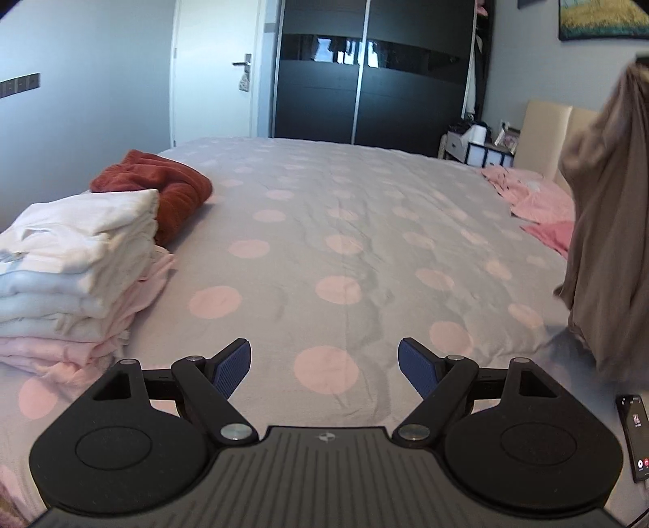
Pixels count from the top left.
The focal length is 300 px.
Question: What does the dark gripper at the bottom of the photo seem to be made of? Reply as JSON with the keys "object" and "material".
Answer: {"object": "gripper", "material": "plastic"}

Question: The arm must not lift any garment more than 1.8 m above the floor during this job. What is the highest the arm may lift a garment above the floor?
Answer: 1.8 m

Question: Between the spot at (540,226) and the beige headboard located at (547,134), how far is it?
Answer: 32.7 inches

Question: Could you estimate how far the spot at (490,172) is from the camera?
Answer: 49.9 inches

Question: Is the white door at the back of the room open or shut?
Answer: The white door is shut.

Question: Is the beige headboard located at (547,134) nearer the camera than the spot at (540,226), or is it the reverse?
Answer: The spot at (540,226)

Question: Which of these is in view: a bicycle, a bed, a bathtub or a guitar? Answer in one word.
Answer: Bed

